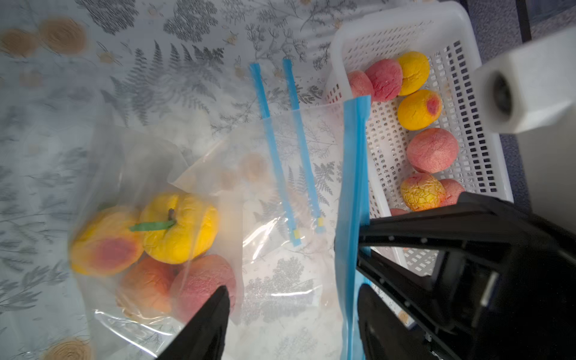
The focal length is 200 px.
Question: How far off is the blue zipper strip @ <255, 66> from the hand's fingertips? Answer in centimetres.
Answer: 29.6

